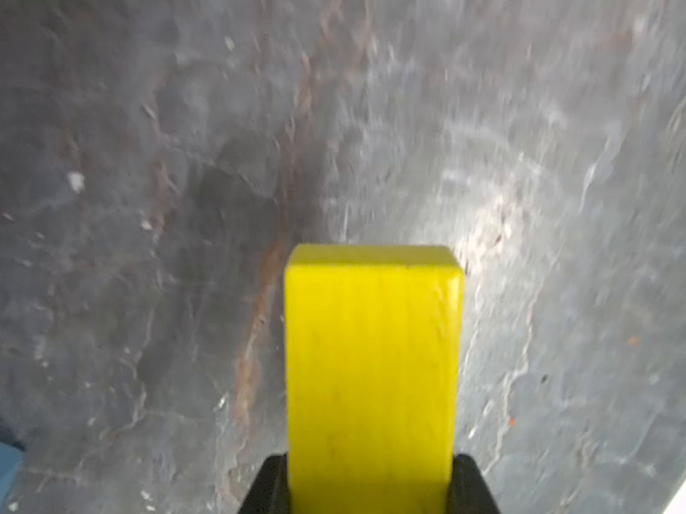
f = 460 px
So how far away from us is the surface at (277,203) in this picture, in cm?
13.3
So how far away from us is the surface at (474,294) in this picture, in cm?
14.3
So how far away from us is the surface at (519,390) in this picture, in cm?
15.1
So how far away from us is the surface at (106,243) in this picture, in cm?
13.1
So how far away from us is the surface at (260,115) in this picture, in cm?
12.7
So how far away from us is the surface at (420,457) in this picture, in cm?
8.4
